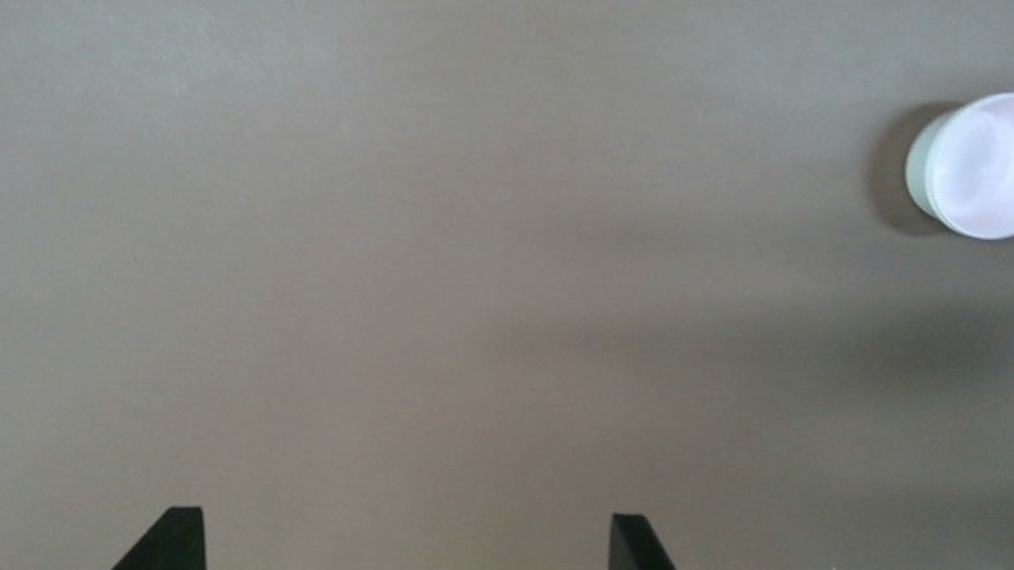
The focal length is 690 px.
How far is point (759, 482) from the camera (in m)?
0.676
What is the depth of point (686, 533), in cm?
68.7
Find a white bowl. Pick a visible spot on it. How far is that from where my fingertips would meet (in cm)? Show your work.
Where the fingertips would meet: pixel (408, 553), depth ≈ 16.4 cm
White bowl: pixel (961, 160), depth ≈ 60.1 cm
Forward = object depth − fingertip depth = 60.1 − 16.4 = 43.7 cm
Right of the fingertips ≈ 46.0 cm
Down from the fingertips ≈ -17.9 cm
Distance = √(forward² + right² + down²) = √(43.7² + 46.0² + (-17.9)²) = 65.9 cm
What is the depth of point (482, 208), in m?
0.611
